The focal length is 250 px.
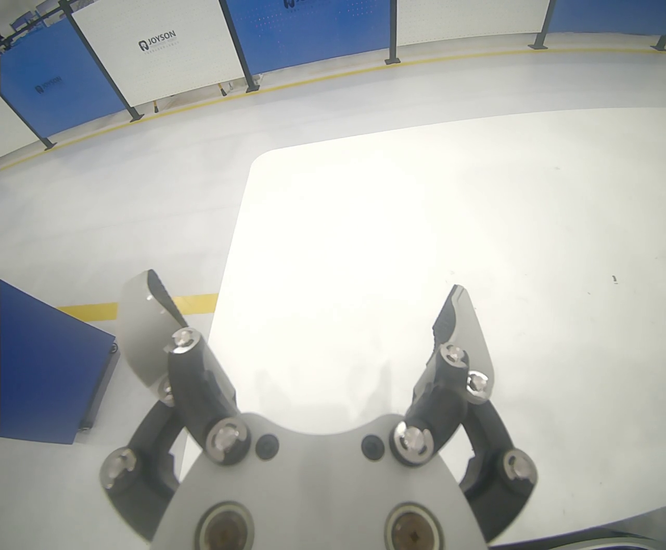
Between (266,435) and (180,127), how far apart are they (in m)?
3.305

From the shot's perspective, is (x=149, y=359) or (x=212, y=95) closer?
(x=149, y=359)

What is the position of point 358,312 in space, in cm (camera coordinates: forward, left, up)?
(29.1, -4.0, -4.4)

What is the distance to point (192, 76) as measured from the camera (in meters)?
2.756

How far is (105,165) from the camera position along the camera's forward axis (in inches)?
93.00

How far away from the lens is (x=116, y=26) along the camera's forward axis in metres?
2.258

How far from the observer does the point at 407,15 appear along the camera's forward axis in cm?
217.6

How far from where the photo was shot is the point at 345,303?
0.301 meters

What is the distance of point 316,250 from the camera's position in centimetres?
35.6

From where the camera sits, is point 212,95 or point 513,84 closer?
point 513,84

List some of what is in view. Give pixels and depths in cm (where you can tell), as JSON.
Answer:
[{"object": "blue cabinet", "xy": [47, 364]}, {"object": "bare tabletop", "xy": [416, 209], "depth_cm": 37.0}]

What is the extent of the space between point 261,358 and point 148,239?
1706 millimetres

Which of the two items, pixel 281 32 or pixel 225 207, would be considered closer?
pixel 225 207

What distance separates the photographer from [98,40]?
2352 mm

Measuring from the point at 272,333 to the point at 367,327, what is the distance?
11.0cm

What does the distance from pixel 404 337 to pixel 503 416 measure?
108 mm

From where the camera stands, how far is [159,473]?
7.0 centimetres

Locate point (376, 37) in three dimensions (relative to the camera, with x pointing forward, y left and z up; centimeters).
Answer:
(239.7, -54.0, 240.8)
